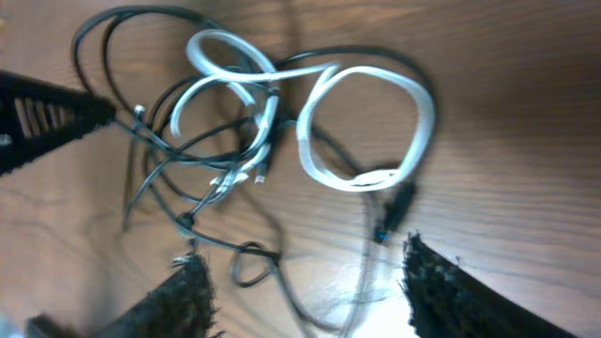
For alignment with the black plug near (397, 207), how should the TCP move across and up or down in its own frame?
right 6.7 cm / down 3.9 cm
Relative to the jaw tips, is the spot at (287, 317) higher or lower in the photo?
lower
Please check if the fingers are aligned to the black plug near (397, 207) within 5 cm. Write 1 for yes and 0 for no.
0
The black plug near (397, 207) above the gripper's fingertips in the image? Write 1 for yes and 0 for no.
1
